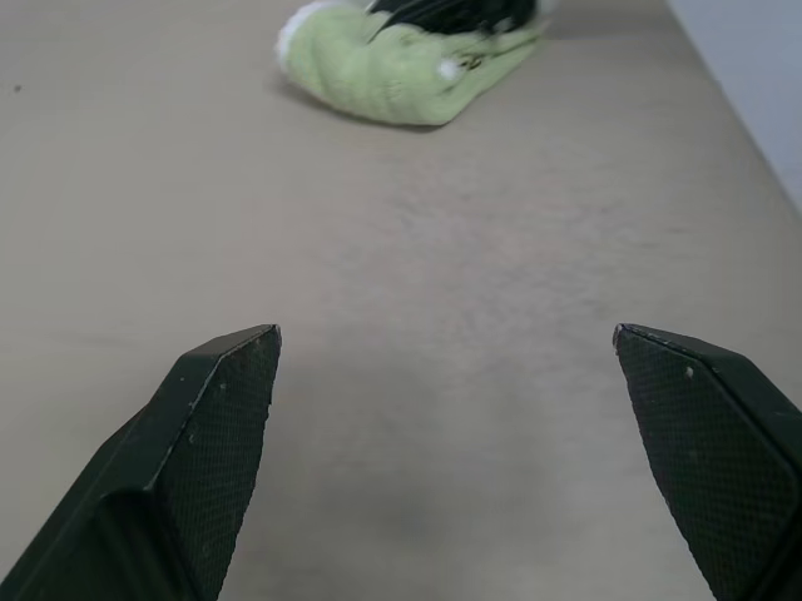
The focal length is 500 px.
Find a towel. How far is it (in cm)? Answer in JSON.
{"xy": [387, 68], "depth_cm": 26.3}
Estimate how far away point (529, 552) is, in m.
0.130
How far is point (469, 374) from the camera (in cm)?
17.6
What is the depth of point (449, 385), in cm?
17.4
